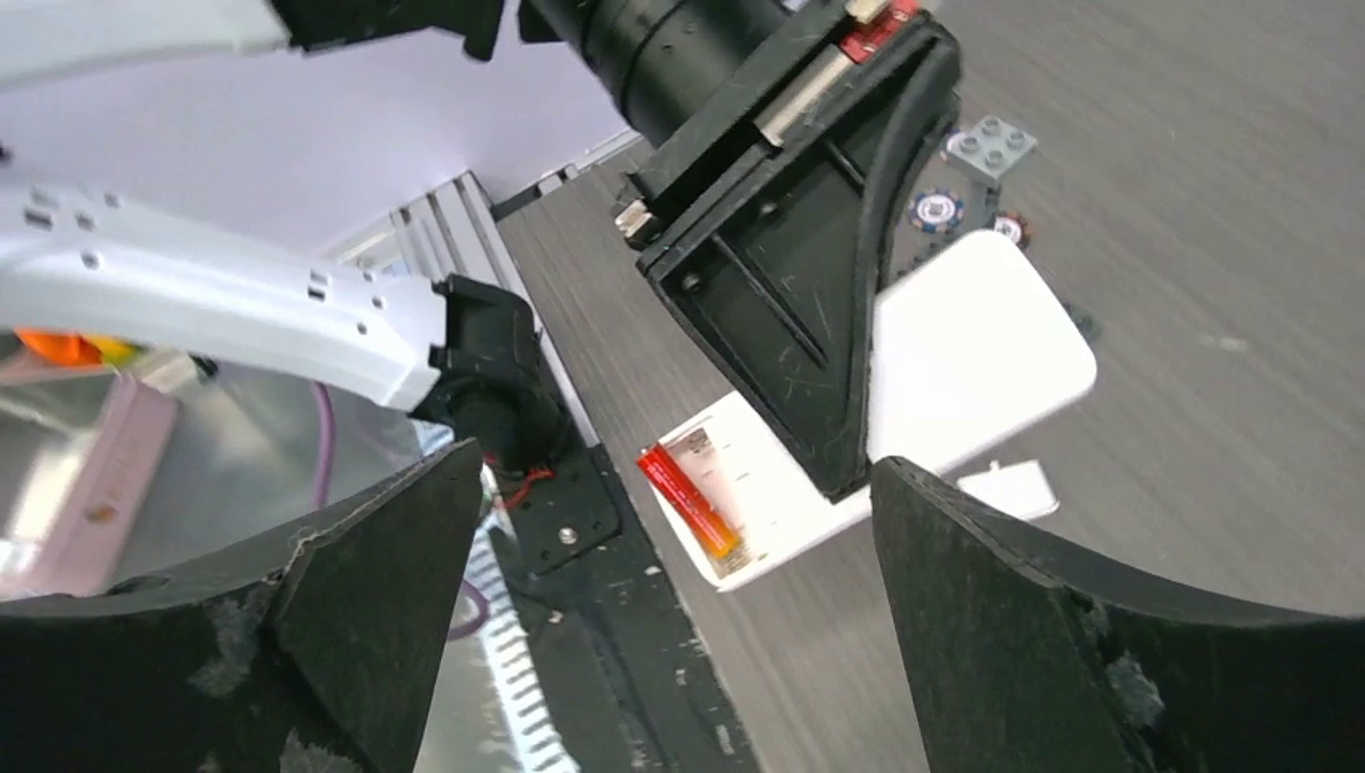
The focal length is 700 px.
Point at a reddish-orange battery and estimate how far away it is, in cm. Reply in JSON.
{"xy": [692, 503], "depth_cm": 22.1}
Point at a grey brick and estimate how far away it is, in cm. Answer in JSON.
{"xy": [998, 145], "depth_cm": 36.1}
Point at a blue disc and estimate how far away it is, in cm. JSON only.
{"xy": [934, 210], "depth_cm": 52.5}
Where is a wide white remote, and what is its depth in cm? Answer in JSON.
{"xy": [966, 347], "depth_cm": 19.1}
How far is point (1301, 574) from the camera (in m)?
0.364
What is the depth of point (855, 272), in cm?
18.9
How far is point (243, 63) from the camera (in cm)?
52.5
